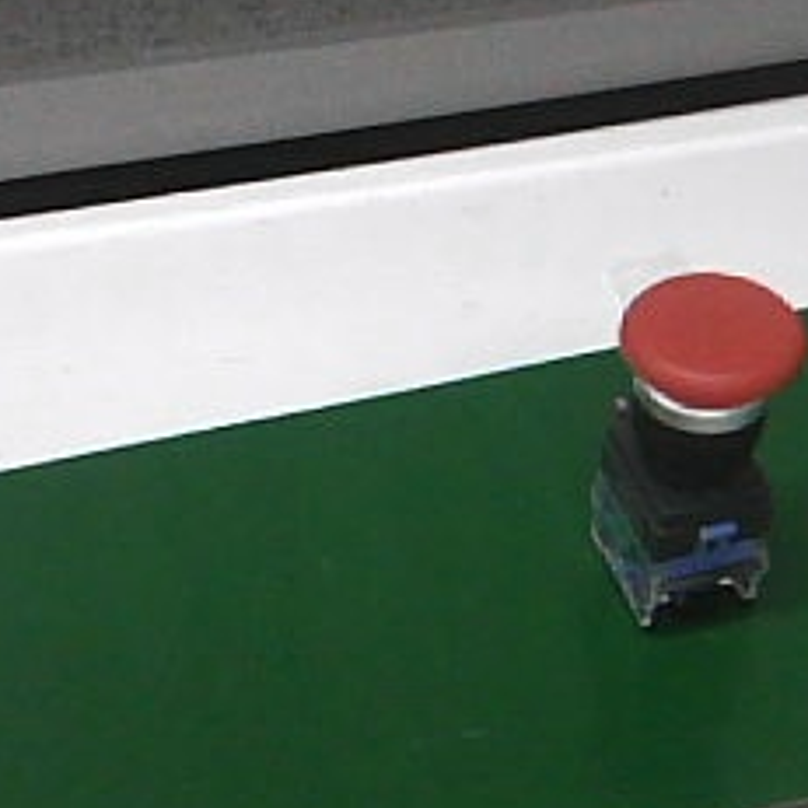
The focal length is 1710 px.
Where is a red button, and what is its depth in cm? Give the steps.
Pixel: (708, 337)
Opposite edges: (620, 341), (806, 341)
Size in the image = 806 − 620 = 186 px
Real size ≈ 3.6 cm
Depth = focal length × real size / size in the image = 1710 × 3.6 / 186 = 33.1 cm
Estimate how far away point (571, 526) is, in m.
0.412
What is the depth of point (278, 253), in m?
0.583
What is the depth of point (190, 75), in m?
0.575
